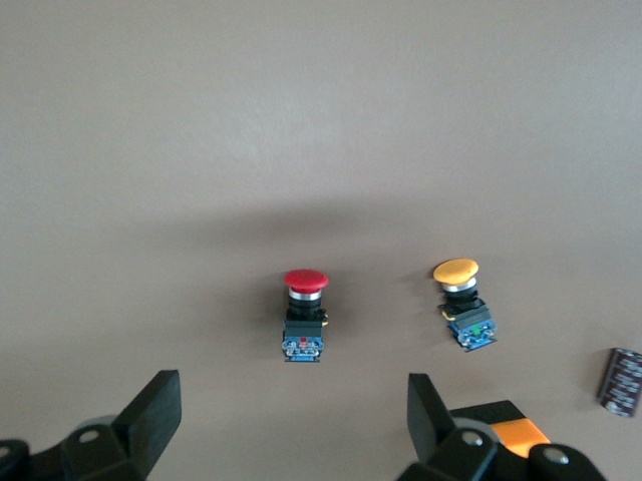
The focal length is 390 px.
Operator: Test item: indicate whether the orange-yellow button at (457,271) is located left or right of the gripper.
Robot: right
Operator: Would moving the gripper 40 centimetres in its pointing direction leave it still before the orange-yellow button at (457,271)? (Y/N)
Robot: N
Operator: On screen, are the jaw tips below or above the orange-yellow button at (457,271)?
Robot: below
